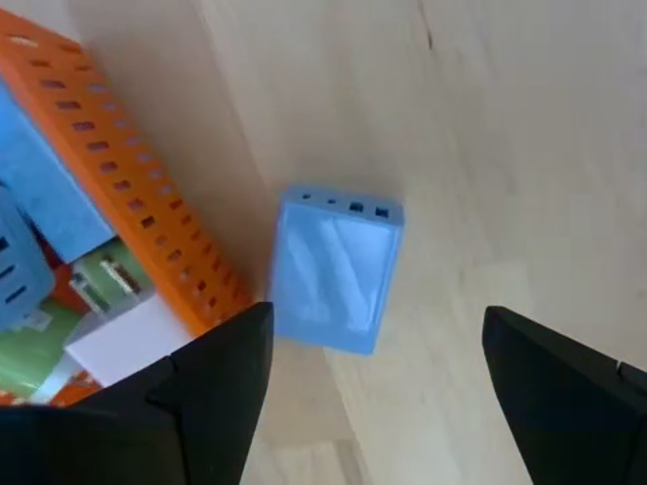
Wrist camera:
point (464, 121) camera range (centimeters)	16
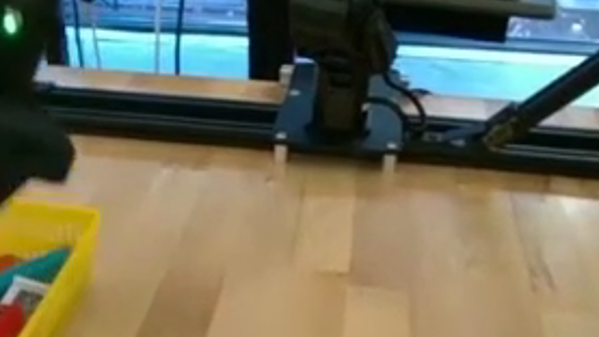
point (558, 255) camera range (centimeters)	58
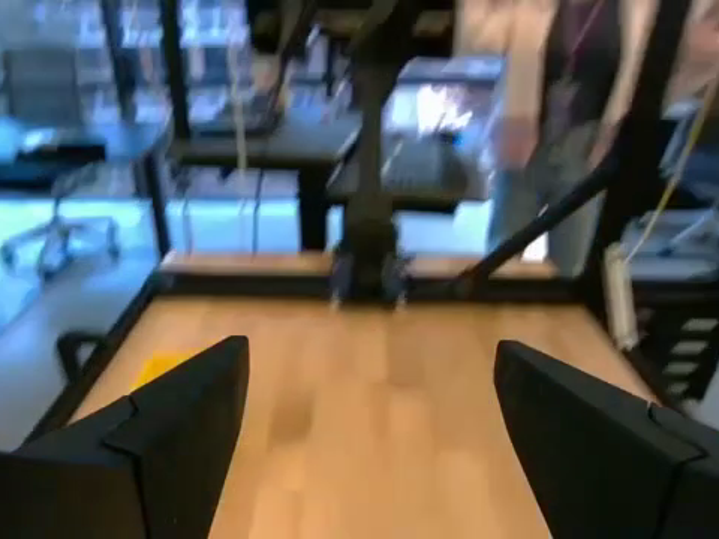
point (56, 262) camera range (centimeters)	274
